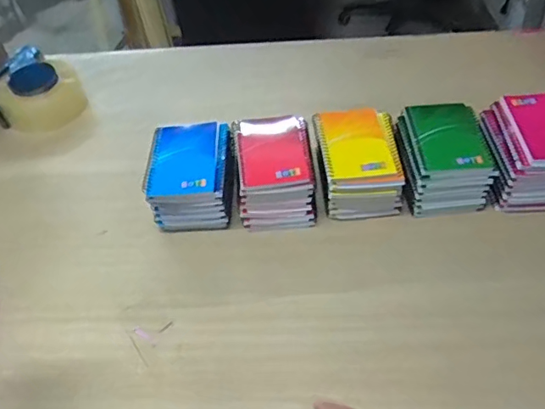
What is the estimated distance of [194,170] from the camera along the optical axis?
640mm

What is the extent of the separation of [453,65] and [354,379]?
0.749 m

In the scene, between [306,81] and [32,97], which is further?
[306,81]

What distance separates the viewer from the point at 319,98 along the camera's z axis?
40.79 inches

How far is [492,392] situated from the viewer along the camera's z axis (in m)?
0.478

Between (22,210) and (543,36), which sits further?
(543,36)

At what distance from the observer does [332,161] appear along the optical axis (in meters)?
0.623

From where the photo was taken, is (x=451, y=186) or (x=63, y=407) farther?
(x=451, y=186)

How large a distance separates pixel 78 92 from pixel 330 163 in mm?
526

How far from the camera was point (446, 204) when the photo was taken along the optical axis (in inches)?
25.10

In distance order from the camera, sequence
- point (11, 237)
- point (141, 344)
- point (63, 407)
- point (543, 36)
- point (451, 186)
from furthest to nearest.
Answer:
1. point (543, 36)
2. point (11, 237)
3. point (451, 186)
4. point (141, 344)
5. point (63, 407)

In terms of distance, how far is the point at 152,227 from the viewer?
0.670m

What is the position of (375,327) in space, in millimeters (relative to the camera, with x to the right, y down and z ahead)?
(112, 135, 536)

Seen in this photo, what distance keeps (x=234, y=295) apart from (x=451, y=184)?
0.974ft

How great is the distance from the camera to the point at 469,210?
0.654 m

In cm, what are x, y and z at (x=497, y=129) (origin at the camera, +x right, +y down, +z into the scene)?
(29.8, -9.7, 66.7)

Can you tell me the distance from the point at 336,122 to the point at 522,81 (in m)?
0.541

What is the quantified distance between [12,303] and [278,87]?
65.4 cm

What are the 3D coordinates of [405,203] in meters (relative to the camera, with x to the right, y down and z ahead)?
(0.174, 0.000, 0.655)

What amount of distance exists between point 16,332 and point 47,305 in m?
0.045

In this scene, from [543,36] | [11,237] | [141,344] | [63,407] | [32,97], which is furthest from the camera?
[543,36]

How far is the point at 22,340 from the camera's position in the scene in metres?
0.552

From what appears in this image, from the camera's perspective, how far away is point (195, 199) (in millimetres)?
614
